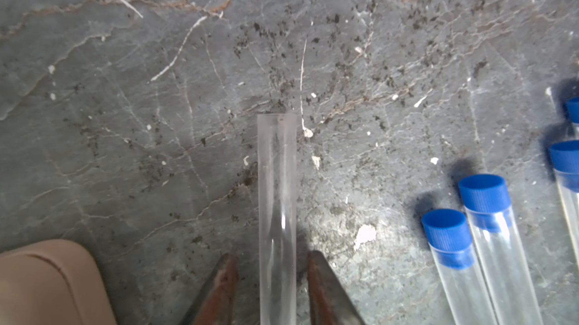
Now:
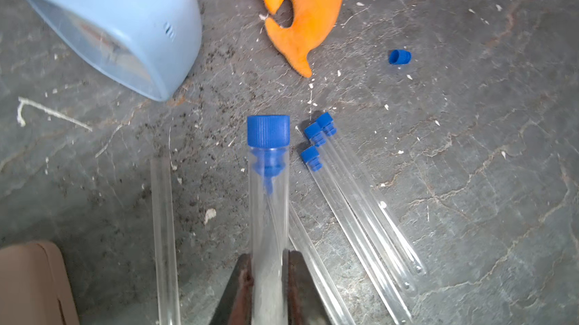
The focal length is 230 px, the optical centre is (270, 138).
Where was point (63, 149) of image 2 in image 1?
[82, 49]
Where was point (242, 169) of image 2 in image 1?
[433, 159]
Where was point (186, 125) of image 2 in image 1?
[339, 44]
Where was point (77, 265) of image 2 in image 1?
[126, 286]
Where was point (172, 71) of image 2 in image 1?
out of view
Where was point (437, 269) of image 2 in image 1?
out of view
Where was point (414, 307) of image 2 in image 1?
out of view
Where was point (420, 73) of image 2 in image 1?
out of view
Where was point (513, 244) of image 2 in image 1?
out of view
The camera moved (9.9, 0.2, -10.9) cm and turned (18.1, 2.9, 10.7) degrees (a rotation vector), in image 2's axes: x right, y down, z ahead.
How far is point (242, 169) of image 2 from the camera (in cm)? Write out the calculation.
Same point in image 1: (433, 159)
Lens distortion: small
With the camera's turn undone = (433, 159) rotated by (-18.1, -2.9, -10.7) degrees = (433, 203)
Parallax in x = 433 − 242 = 191 px
Pixels from centre = 433 − 270 = 163 px
Depth = (focal length × move right − pixels from centre × move ahead) / parallax = (230 × 9.9 − 163 × (-10.9)) / 191 = (2277 − (-1776.7)) / 191 = 4053.7 / 191 = 21.2 cm
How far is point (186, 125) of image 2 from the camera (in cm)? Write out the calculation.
Same point in image 1: (339, 44)
Lens distortion: small, but non-square pixels can throw off triangulation
Depth by eye ≈ 21.8 cm
